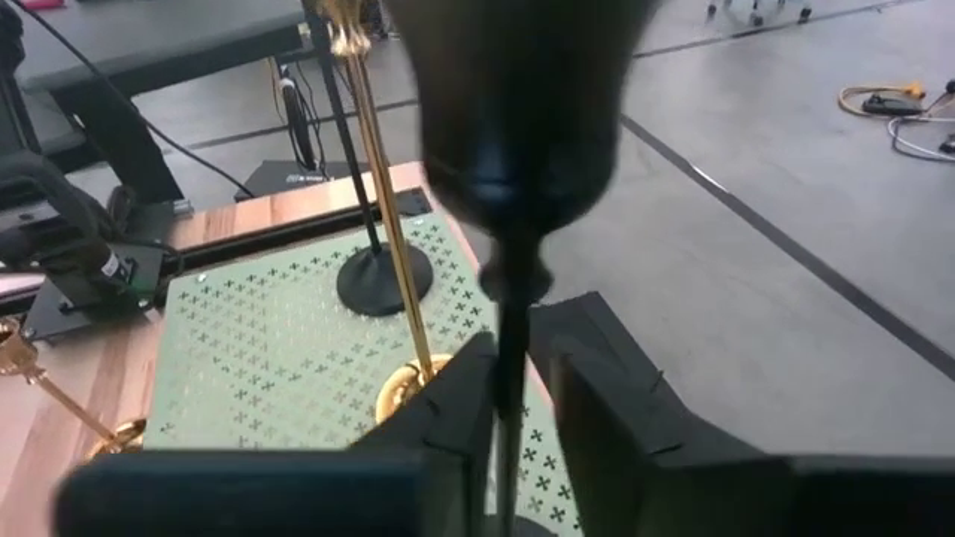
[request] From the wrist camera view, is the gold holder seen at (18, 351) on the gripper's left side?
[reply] Yes
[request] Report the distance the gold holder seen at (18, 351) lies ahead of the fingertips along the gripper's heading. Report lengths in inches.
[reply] 6.8
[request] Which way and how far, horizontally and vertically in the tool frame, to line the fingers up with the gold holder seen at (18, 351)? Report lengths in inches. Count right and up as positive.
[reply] -12.1, -3.9
